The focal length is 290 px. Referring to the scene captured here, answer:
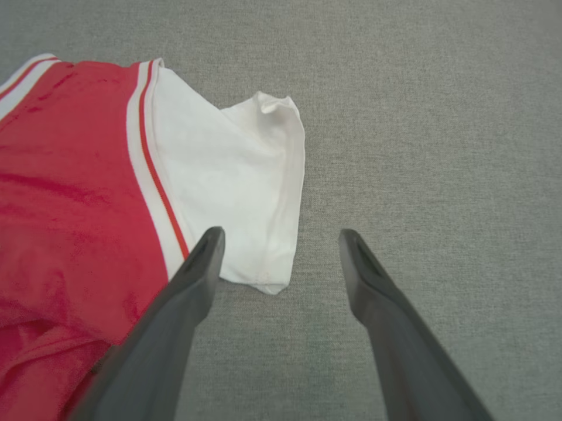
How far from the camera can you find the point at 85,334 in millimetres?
124

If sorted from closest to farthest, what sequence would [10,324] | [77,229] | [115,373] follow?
[115,373] < [10,324] < [77,229]

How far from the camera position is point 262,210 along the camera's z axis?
16.9cm

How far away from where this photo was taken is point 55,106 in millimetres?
173

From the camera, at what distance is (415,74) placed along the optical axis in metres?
0.216

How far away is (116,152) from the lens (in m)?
0.166

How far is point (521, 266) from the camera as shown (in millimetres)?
178

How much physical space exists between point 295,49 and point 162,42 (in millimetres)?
100

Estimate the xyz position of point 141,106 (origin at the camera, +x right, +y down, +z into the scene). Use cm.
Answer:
(-8.6, -6.4, 17.2)

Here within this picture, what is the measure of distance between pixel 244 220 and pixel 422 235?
10.8 centimetres

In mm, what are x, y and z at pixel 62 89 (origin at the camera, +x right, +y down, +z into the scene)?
(-142, -79, 177)

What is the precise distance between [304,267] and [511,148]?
0.567ft

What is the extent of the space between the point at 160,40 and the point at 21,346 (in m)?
0.210

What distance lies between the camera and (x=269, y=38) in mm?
216

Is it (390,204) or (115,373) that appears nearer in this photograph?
(115,373)

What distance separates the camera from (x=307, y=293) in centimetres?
16.1

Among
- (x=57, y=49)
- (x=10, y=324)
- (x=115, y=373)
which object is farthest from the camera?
(x=57, y=49)

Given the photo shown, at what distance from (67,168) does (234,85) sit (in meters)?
0.118

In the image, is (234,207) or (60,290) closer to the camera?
(60,290)

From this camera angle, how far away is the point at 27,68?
177 mm

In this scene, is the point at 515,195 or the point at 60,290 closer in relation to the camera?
the point at 60,290

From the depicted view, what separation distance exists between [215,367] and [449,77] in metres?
0.255

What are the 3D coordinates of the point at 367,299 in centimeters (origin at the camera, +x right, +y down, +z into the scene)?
(2.4, 2.5, 8.1)
